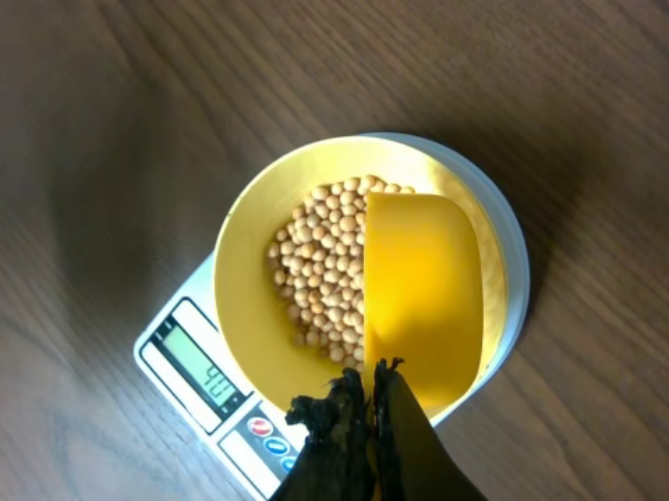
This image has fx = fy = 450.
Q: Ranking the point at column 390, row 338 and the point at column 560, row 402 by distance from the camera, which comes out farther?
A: The point at column 560, row 402.
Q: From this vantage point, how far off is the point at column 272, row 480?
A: 0.262m.
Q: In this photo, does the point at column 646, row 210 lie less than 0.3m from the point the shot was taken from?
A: Yes.
